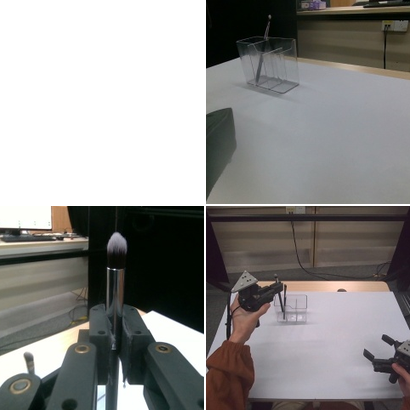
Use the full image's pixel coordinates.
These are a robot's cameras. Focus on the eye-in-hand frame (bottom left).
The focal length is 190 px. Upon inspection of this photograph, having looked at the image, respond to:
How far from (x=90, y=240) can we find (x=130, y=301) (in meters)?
0.582

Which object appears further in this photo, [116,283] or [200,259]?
[200,259]

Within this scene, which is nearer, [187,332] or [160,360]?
[160,360]

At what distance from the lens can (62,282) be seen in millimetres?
1749

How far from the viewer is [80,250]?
4.157ft

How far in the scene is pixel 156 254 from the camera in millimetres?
1274

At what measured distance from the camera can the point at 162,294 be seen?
1306mm

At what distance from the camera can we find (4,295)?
137.8 cm

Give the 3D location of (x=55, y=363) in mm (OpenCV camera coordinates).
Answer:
(-105, 125, 411)

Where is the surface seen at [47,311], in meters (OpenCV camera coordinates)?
(-0.567, 0.031, 1.882)

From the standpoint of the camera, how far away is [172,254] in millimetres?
1191

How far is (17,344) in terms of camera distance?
146.8 centimetres

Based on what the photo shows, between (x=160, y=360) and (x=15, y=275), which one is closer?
(x=160, y=360)

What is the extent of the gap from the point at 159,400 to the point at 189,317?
1250 millimetres

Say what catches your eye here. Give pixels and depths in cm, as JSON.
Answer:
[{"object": "brush", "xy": [114, 291], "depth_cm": 8.6}]

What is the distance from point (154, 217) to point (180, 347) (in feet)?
3.391

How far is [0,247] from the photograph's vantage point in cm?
118.6

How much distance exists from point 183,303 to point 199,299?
103mm
